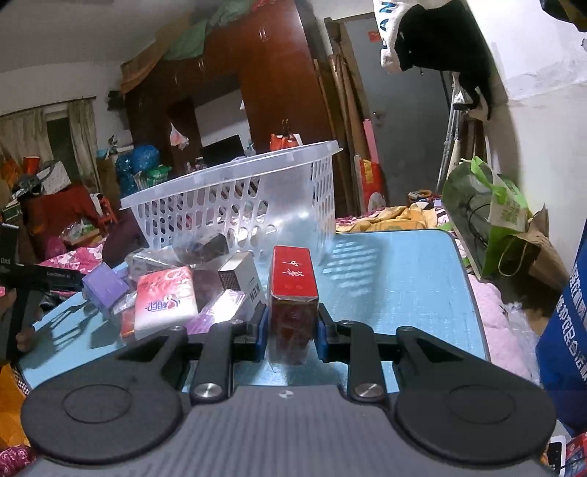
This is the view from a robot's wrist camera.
Depth of pixel <87, 189> from the viewer (feet)? Digits only. 9.6
How far away from the viewer does pixel <359, 219> sit (feet)? Digits only. 3.9
Which one is farther, camera-wise: pixel <361, 112> or pixel <112, 83>? pixel <112, 83>
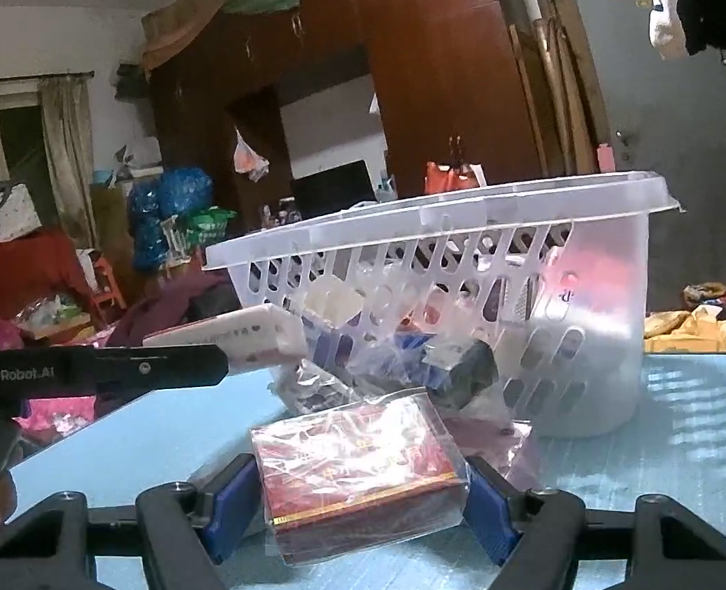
Depth of pixel <90, 264> from the viewer (feet)? Digits only. 11.0
How far away from the viewer does pixel <152, 322> sit (feet)? Digits only. 4.1
